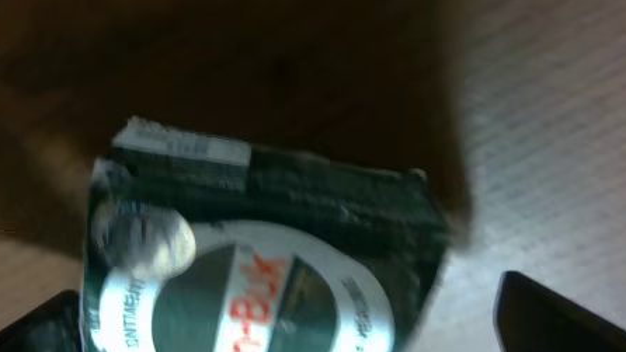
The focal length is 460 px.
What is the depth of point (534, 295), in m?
0.08
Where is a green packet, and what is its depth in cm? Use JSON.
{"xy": [267, 326], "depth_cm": 8.3}
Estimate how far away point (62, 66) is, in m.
0.09
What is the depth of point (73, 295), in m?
0.10
